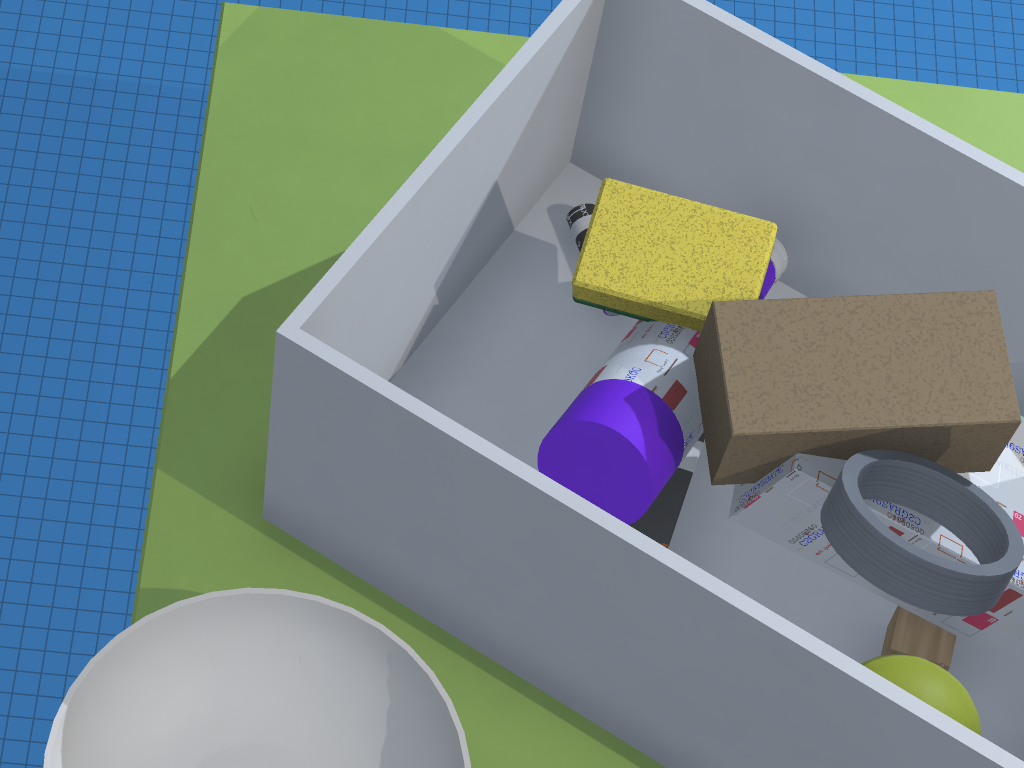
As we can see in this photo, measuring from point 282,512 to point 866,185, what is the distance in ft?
1.139

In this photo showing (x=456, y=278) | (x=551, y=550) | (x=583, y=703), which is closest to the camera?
(x=551, y=550)

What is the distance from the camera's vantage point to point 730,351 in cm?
121.8

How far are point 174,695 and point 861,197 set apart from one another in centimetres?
44.0

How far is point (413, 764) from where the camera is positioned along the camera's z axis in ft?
4.083

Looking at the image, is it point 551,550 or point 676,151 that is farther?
point 676,151

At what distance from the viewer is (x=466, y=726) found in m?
1.282

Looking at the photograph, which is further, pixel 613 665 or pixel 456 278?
pixel 456 278

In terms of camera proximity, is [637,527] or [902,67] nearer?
[637,527]

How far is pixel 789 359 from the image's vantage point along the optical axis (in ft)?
3.999

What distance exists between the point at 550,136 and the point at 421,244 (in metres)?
0.146

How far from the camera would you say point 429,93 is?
150.0 cm

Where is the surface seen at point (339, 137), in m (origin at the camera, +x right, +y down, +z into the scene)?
(-0.098, -0.140, 1.475)

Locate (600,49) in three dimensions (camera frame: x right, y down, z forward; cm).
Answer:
(4.8, -18.0, 139.6)

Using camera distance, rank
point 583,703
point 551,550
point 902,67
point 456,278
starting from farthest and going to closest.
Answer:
point 902,67 → point 456,278 → point 583,703 → point 551,550

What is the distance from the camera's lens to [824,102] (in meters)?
1.328

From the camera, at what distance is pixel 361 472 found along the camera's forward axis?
124.2cm

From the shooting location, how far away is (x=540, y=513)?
1.177m

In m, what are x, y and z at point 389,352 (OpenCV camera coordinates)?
(-0.064, -0.016, 1.353)

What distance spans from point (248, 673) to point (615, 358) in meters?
0.236

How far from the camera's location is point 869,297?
4.062 feet

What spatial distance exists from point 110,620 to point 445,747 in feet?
2.692

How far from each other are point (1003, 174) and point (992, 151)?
0.236 metres
